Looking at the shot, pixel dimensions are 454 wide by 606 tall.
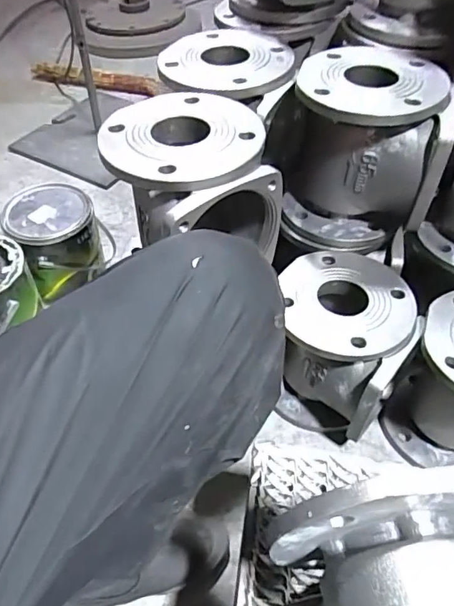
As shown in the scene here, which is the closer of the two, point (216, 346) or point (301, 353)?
point (216, 346)

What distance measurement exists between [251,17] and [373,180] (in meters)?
0.305

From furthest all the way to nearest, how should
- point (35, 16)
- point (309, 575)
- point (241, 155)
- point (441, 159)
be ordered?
point (35, 16)
point (441, 159)
point (241, 155)
point (309, 575)

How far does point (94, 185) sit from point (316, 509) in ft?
3.197

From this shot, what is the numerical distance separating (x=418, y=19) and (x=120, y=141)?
418 mm

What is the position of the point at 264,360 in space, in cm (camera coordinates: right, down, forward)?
(2.6, 4.1, 35.3)

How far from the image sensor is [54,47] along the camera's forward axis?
4.963 feet

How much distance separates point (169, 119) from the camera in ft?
1.817

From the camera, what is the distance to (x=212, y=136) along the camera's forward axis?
1.732 ft

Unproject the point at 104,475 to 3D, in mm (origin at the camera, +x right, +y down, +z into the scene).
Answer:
(-77, 109, 300)

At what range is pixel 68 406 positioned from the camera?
299 millimetres

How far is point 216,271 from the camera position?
13.17 inches

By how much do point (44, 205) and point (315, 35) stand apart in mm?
492

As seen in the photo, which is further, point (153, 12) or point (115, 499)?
point (153, 12)

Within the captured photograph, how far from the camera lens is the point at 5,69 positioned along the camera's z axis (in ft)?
4.711

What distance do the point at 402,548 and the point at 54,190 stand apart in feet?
2.524

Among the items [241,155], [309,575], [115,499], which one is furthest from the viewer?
[241,155]

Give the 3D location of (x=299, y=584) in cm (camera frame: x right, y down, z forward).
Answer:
(6.3, 24.5, 42.4)

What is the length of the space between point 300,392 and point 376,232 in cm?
25.0

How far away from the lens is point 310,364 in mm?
663

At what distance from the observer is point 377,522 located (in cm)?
32.0

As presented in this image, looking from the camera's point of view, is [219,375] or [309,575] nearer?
[219,375]

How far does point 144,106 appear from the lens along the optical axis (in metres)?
0.562
